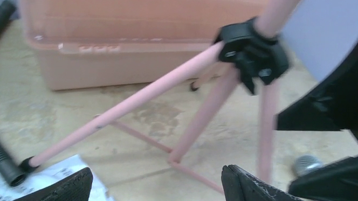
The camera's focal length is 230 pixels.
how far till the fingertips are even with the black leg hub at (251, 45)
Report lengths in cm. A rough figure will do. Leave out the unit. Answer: 8
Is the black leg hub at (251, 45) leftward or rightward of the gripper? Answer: right
